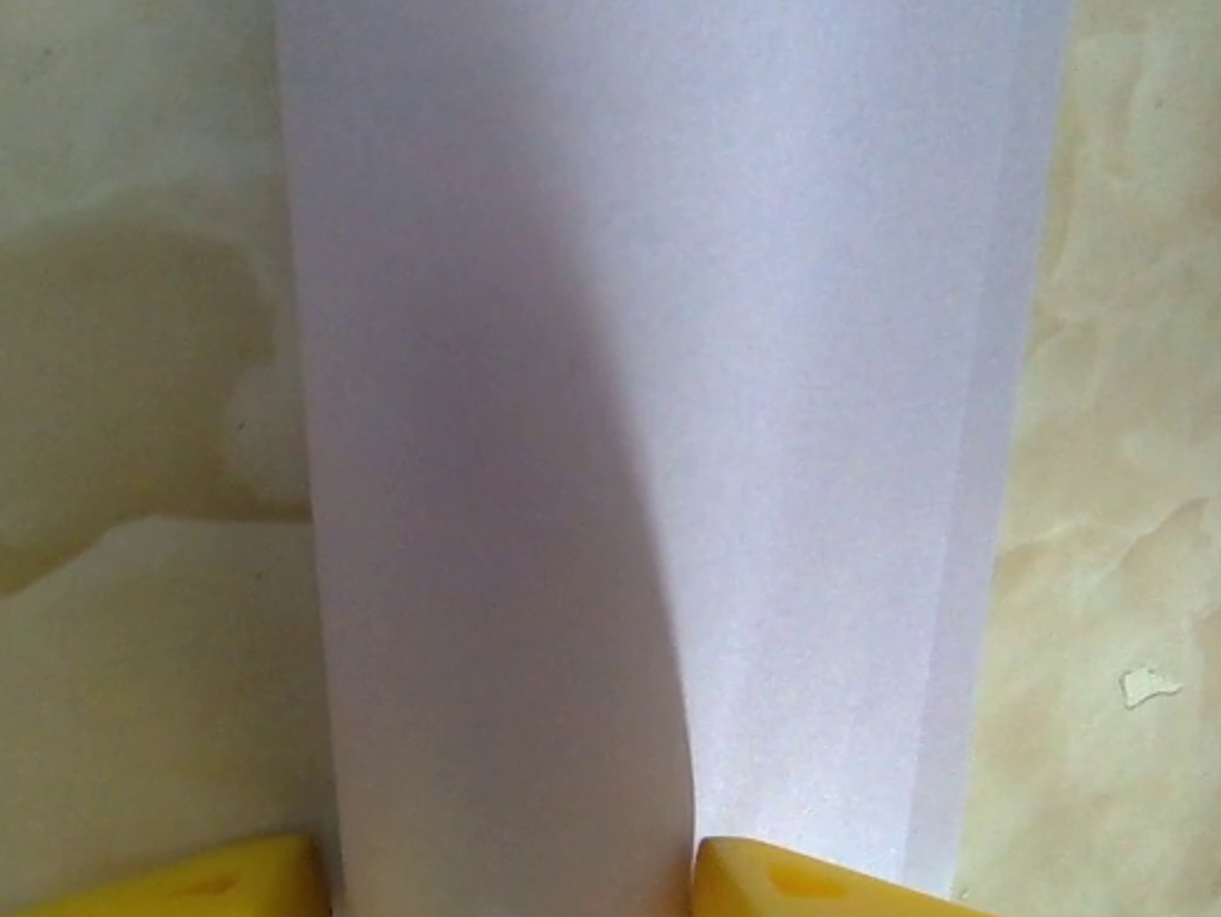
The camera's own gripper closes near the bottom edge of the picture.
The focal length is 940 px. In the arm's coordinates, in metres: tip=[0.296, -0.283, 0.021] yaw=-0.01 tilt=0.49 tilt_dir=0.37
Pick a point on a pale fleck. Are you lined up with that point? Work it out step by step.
Pale fleck: pixel (1141, 685)
Spot straight below the gripper: (495, 872)
Gap right in the image ≈ 0.116 m
Gap up in the image ≈ -0.004 m
Image right, in the arm's axes = (cos(yaw), sin(yaw)) = (cos(-0.01), sin(-0.01)) = (1.000, -0.010)
Image up, in the arm's axes = (-sin(yaw), cos(yaw)) = (0.010, 1.000)
Move = gap right × image right + gap up × image up = 0.116 × (1.000, -0.010) + (-0.004) × (0.010, 1.000) = (0.116, -0.005) m
New position = tip + move = (0.296, -0.283) + (0.116, -0.005) = (0.412, -0.288) m
Distance to move = √(0.116² + (-0.005)²) = 0.116 m
Lined up (within 0.02 m)? 0.116 ≥ 0.02, so no
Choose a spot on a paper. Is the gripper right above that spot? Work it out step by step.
Paper: pixel (666, 241)
Spot straight below the gripper: (495, 872)
Gap right in the image ≈ 0.018 m
Gap up in the image ≈ 0.061 m
Image right, in the arm's axes = (cos(yaw), sin(yaw)) = (cos(-0.01), sin(-0.01)) = (1.000, -0.010)
Image up, in the arm's axes = (-sin(yaw), cos(yaw)) = (0.010, 1.000)
Move = gap right × image right + gap up × image up = 0.018 × (1.000, -0.010) + 0.061 × (0.010, 1.000) = (0.019, 0.061) m
New position = tip + move = (0.296, -0.283) + (0.019, 0.061) = (0.315, -0.222) m
Distance to move = √(0.019² + 0.061²) = 0.064 m
Lined up (within 0.02 m)? 0.064 ≥ 0.02, so no
